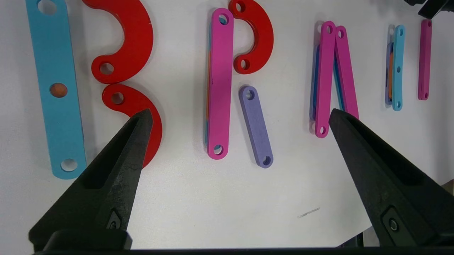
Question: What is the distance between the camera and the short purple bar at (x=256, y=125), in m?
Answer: 0.226 m

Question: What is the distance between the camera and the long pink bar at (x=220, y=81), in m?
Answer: 0.200 m

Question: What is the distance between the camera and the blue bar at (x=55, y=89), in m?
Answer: 0.148 m

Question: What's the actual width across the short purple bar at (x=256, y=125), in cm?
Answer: 2.0 cm

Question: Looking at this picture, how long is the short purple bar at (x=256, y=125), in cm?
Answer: 8.8 cm

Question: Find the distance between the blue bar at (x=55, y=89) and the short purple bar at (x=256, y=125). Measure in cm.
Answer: 16.4 cm

